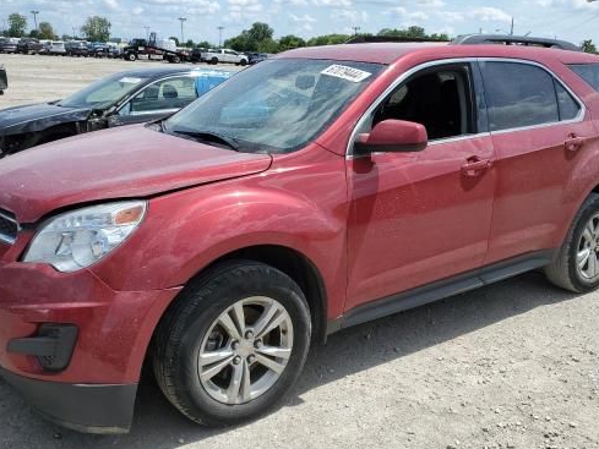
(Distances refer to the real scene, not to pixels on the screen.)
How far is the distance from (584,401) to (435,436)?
0.95 meters

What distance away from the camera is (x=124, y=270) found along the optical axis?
8.72 feet

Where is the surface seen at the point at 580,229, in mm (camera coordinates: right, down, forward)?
(2049, 36, 4752)

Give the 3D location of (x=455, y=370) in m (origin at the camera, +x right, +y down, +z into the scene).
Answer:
(0.92, 0.86, 3.82)

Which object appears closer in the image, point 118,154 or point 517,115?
point 118,154

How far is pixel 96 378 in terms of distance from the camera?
268 centimetres

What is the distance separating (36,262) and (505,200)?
9.22ft

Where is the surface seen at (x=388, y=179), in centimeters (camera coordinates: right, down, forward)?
(48, -24, 349)

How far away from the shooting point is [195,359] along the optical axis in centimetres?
289

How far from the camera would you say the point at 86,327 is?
2622mm

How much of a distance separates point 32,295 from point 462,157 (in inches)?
97.7

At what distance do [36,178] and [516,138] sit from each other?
9.42 feet

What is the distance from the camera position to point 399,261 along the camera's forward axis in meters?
3.66

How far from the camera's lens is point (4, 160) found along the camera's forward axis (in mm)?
3482

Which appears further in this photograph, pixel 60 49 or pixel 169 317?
pixel 60 49

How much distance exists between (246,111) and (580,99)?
8.17 feet

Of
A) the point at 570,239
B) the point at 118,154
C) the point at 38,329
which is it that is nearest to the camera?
the point at 38,329

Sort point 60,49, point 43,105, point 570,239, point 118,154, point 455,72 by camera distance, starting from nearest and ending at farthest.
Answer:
point 118,154
point 455,72
point 570,239
point 43,105
point 60,49

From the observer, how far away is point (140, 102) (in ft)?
26.4

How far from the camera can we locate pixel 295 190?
10.4 ft

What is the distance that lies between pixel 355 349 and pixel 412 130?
59.6 inches

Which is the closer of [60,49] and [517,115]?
[517,115]

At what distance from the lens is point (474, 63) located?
4.07 metres
